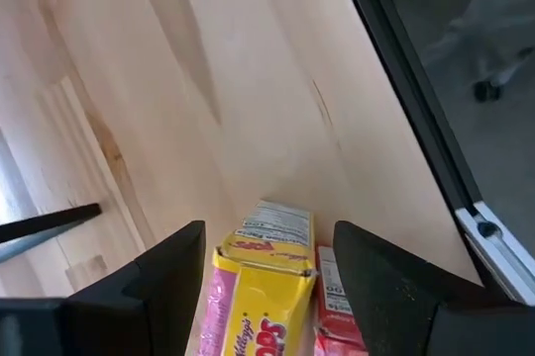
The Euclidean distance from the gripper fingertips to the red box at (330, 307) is 70 millimetres.
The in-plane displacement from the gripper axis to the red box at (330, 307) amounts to 31 millimetres right and 55 millimetres down.
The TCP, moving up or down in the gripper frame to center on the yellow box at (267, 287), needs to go 36 millimetres down.
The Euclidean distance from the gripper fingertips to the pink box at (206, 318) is 69 millimetres.
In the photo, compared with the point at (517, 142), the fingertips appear lower.
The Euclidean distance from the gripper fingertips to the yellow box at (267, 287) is 40 millimetres.
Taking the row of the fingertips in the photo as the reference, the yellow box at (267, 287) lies below it.
